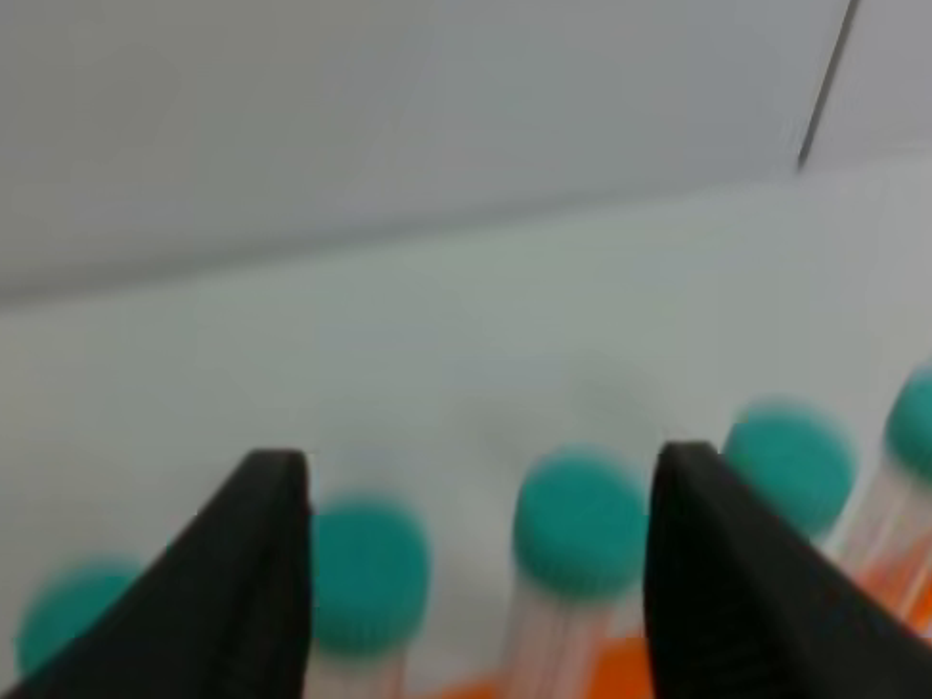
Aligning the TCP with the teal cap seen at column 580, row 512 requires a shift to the right.
